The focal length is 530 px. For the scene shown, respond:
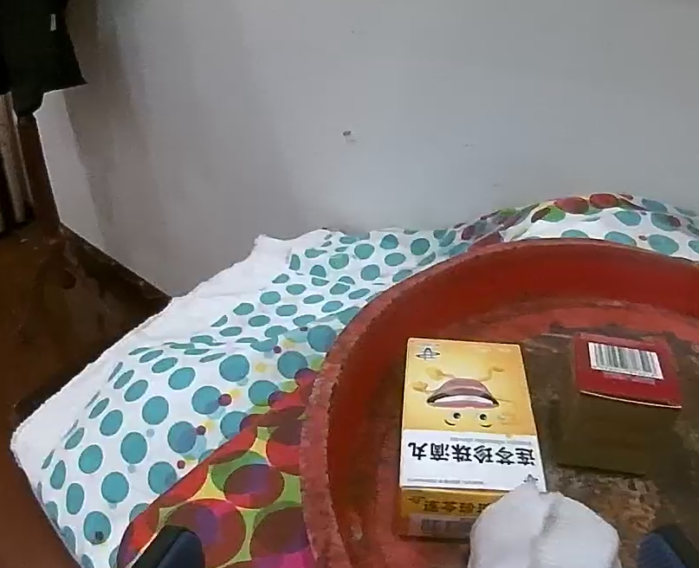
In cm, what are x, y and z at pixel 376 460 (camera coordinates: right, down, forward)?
(1.0, 7.3, 21.3)

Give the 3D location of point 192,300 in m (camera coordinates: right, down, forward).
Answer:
(-0.183, 0.014, 0.605)

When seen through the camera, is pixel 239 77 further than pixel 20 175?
No

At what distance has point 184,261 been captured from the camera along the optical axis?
3.874 ft

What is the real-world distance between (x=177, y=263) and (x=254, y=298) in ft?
2.24

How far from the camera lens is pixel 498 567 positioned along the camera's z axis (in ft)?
0.42

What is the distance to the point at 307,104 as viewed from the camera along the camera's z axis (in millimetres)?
718

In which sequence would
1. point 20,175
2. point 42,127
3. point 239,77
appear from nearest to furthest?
point 239,77 → point 42,127 → point 20,175

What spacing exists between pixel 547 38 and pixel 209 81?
1.966 ft

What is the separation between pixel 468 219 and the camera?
605 mm

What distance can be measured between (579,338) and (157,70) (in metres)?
1.01

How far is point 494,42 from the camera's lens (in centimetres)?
49.4

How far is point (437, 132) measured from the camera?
0.59m

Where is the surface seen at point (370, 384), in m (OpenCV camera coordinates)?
(0.009, 0.044, 0.231)

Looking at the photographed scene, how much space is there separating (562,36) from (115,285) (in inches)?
57.52

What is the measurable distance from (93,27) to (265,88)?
2.363 feet

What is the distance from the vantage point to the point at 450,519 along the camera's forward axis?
6.61 inches

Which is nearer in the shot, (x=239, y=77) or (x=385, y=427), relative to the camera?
(x=385, y=427)

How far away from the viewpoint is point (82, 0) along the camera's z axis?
43.99 inches

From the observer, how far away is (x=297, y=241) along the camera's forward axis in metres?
0.71

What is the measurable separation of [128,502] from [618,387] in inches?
13.33

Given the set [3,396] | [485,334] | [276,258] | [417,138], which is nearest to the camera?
[485,334]

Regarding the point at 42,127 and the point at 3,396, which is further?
the point at 42,127
